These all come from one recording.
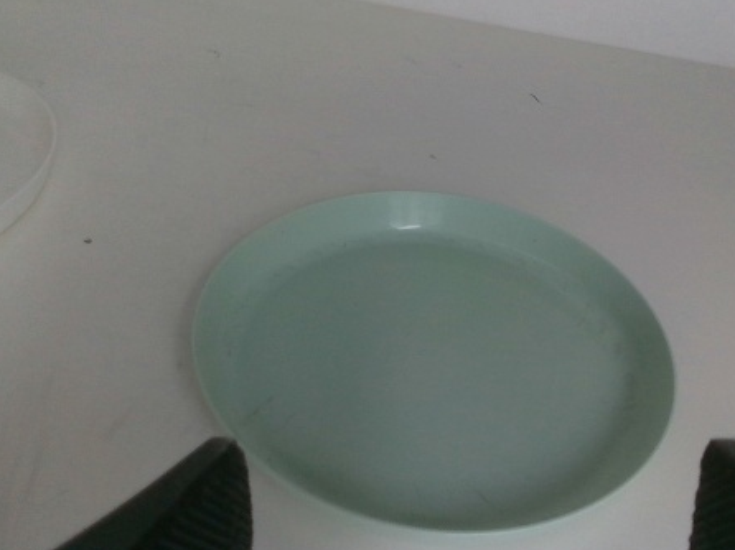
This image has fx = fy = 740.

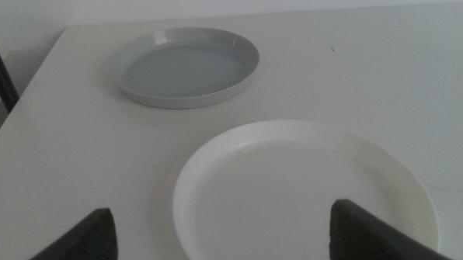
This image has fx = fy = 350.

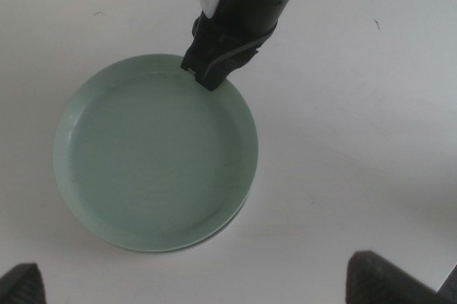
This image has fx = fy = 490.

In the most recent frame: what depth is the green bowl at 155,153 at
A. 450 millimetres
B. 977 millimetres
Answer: A
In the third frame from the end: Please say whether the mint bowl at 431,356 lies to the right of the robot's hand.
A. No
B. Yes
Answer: A
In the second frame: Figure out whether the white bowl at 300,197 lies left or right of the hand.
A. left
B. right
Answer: B
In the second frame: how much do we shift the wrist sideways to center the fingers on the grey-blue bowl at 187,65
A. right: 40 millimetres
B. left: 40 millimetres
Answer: B
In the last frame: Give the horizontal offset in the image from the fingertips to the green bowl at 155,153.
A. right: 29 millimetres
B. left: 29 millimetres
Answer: B
